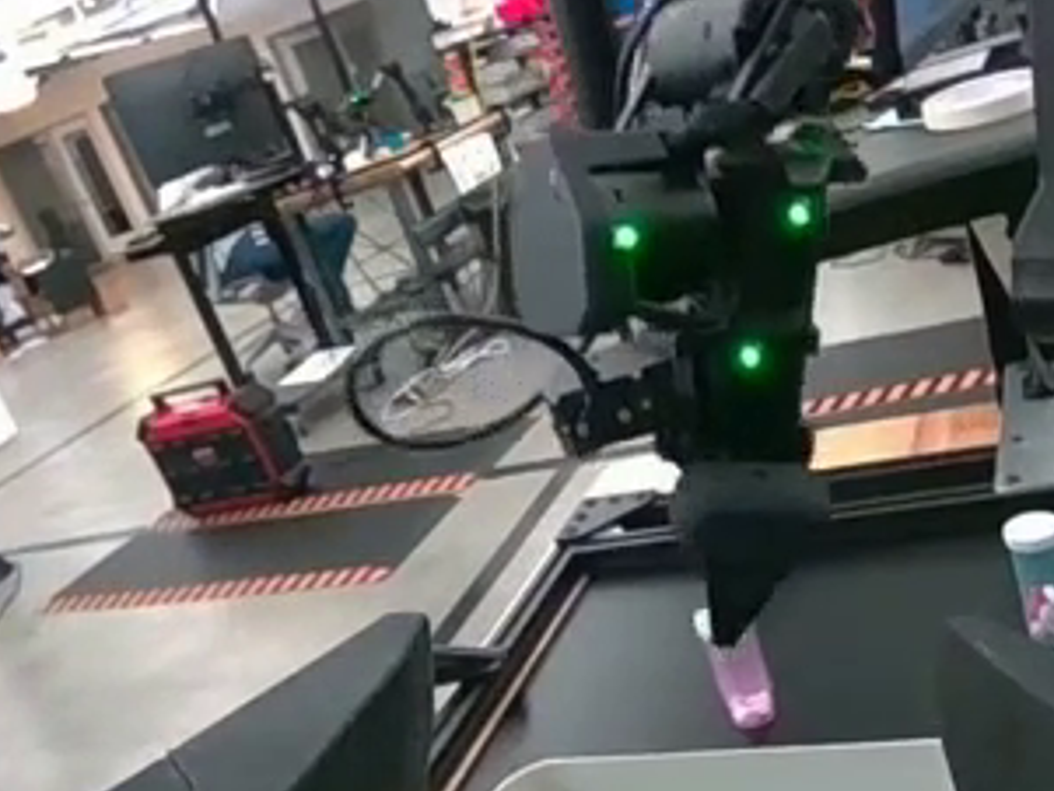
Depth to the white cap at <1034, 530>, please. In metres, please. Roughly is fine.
0.54 metres or so.
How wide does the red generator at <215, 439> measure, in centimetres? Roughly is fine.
I'd put it at 47 centimetres.
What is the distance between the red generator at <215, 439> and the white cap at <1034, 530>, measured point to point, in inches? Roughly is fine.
136 inches
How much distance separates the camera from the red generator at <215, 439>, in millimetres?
Roughly 3687 millimetres.
